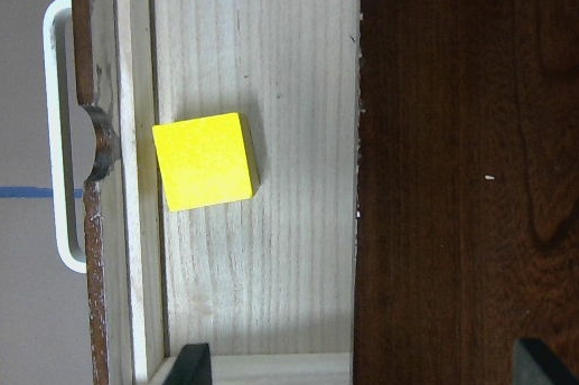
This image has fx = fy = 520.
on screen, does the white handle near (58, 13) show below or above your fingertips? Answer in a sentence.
In the image, the white handle near (58, 13) is above the fingertips.
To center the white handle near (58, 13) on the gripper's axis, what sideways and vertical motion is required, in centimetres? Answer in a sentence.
It's 16.1 cm left and 12.9 cm up in the gripper's frame.
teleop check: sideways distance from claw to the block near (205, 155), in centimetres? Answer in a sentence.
Relative to the jaws, the side-to-side position of the block near (205, 155) is 7.6 cm left.
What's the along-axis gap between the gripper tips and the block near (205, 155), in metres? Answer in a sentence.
Projected onto the approach axis, the distance from the fingertips to the block near (205, 155) comes to 0.132 m.
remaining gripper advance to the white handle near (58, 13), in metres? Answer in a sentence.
In the gripper's forward direction, the gap from the tips to the white handle near (58, 13) measures 0.149 m.
